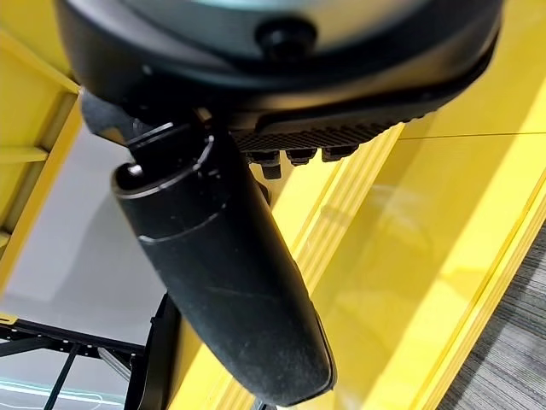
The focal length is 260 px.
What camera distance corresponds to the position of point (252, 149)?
7.8 centimetres

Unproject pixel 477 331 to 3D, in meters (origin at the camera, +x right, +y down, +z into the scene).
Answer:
(0.322, 0.185, 0.401)

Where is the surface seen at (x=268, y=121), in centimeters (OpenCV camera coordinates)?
(-0.1, -2.2, 6.1)

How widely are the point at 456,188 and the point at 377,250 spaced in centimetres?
19.6

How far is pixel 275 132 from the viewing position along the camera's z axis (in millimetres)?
68

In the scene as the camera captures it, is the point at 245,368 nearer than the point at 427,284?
Yes

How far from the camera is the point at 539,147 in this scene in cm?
40.3

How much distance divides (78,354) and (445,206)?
3.134 ft

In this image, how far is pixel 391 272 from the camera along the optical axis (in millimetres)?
532

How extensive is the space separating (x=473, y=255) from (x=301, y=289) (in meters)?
0.476

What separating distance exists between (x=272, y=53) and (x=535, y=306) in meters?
0.706

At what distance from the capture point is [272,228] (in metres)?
0.070

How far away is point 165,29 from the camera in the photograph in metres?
0.042

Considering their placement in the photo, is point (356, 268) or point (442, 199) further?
point (356, 268)

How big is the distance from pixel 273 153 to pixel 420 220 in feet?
1.693

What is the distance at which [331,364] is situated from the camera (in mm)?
95

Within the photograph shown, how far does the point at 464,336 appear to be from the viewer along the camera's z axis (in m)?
0.395

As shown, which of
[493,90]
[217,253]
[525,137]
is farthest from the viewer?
[493,90]

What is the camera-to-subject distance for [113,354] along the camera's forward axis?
68.4cm

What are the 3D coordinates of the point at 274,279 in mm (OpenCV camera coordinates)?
(1, 17, 67)

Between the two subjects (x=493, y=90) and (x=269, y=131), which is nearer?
(x=269, y=131)

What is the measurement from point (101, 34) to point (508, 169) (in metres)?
0.575

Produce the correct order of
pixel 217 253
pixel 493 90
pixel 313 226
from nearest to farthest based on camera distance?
pixel 217 253 → pixel 313 226 → pixel 493 90
